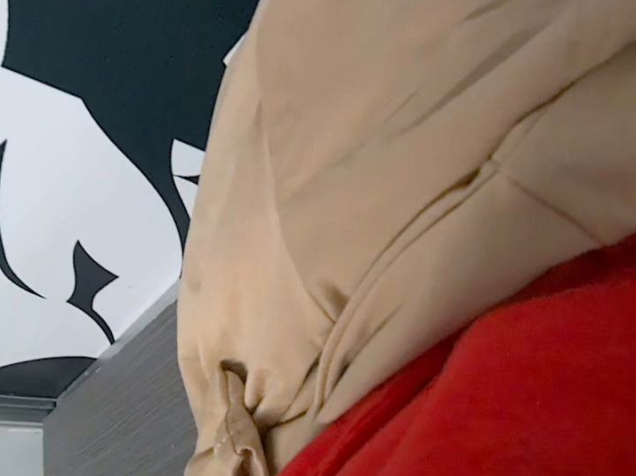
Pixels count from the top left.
(1) Please tell me the depth of pixel x=261, y=447 as seen from the camera.
Solution: 0.261m.
(2) Could you estimate how much farther pixel x=32, y=416 is from the camera than pixel x=207, y=112?
Solution: 0.322m.
(3) Identify whichever of pixel x=60, y=443 and pixel x=390, y=239 lies farther from the camera.
Solution: Pixel x=60, y=443.
(4) Would you say pixel x=209, y=311 sits under 0.44m away from the camera?
Solution: Yes.
(5) Distance of pixel x=12, y=442 from the lens?
Solution: 0.686m.
(6) Give an estimate of the distance between pixel x=390, y=239 and pixel x=209, y=311.
Solution: 0.098m.
